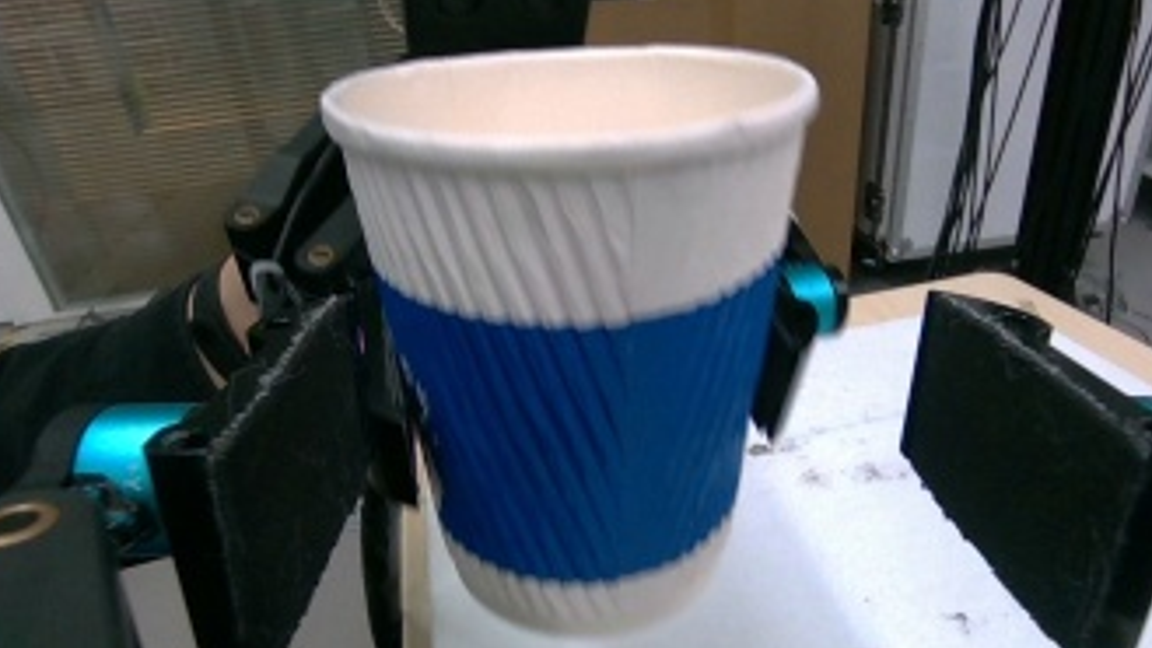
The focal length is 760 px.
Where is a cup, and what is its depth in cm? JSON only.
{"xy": [576, 173], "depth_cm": 8.4}
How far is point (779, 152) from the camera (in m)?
0.094
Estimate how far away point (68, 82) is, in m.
2.109
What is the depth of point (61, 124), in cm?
215.4
